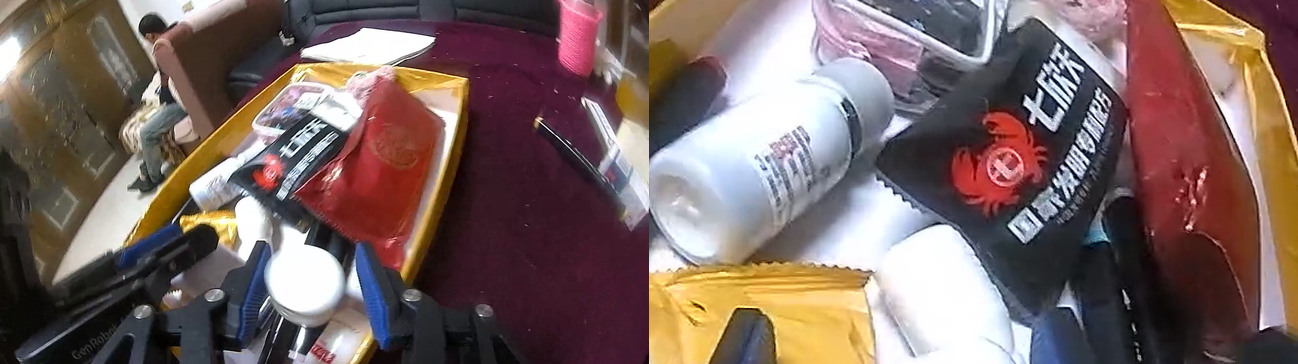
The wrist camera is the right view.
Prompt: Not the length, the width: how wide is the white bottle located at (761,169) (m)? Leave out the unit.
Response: 0.032

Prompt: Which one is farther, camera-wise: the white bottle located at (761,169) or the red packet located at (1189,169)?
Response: red packet

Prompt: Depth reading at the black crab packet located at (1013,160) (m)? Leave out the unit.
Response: 0.176

